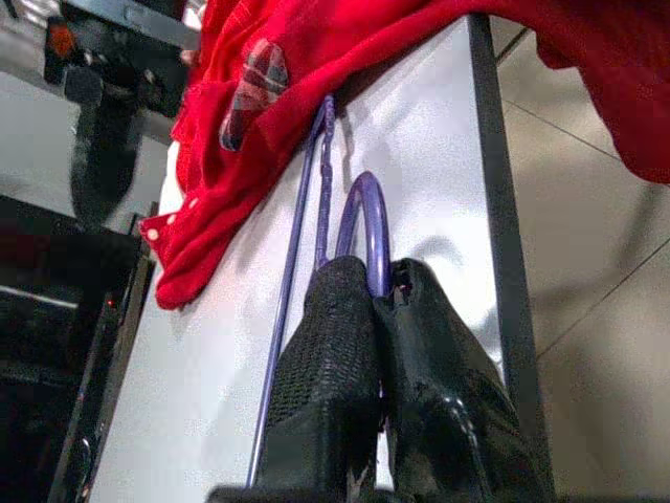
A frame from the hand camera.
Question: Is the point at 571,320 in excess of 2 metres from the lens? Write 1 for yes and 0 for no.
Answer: 0

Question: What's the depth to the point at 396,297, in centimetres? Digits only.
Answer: 8.0

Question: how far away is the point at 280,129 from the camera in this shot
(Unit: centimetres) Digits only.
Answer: 30.6

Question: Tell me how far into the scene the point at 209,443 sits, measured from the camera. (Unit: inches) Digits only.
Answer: 11.5

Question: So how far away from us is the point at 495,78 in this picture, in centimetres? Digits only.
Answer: 18.1

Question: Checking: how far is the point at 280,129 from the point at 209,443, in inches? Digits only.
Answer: 8.9

